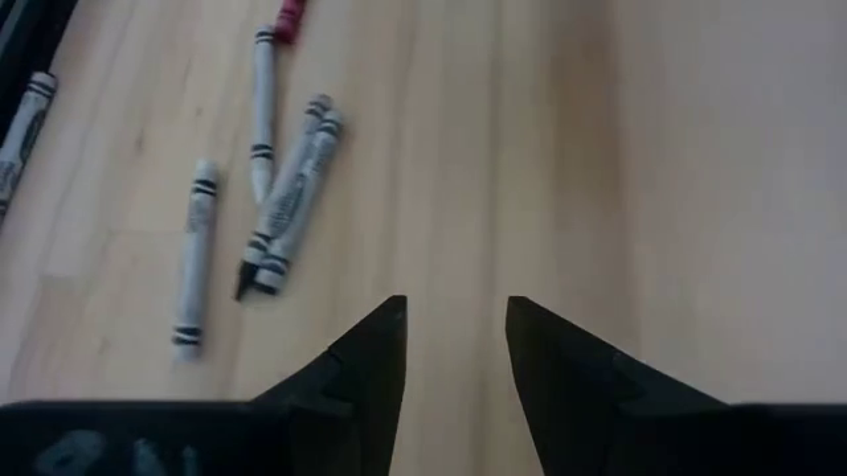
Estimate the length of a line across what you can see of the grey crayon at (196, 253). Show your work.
Physical span ≈ 8.0 cm
Opposite edges: (185, 358), (206, 161)
Span in pixels = √((206 − 185)² + (358 − 161)²) = 198 px
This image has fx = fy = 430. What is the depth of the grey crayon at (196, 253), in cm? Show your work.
Distance = focal length × physical span / span in pixels = 430 × 8.0 / 198 = 17.4 cm
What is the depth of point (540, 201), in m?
0.16
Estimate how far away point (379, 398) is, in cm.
6.8
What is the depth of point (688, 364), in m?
0.14
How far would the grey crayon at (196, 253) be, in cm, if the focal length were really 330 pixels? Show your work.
Distance = focal length × physical span / span in pixels = 330 × 8.0 / 198 = 13.3 cm
